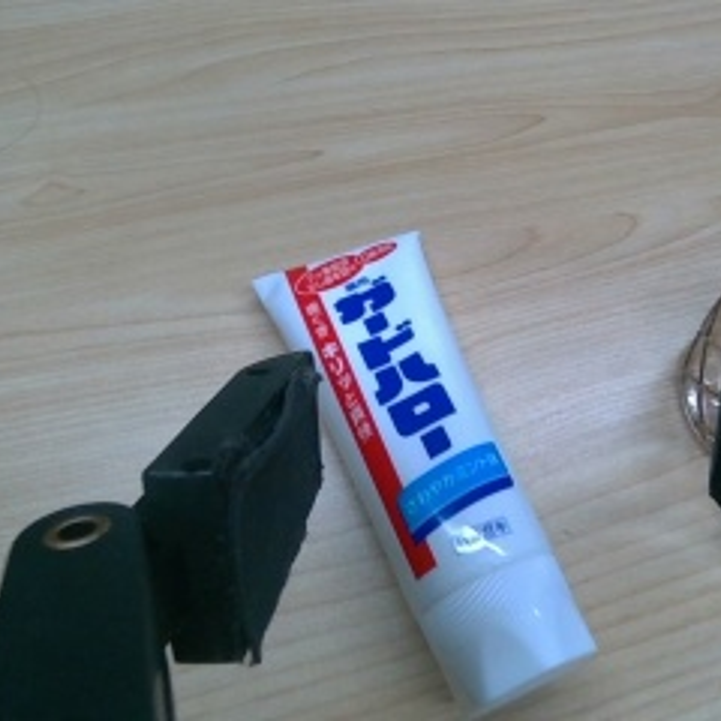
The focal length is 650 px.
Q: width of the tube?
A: 4.0 cm.
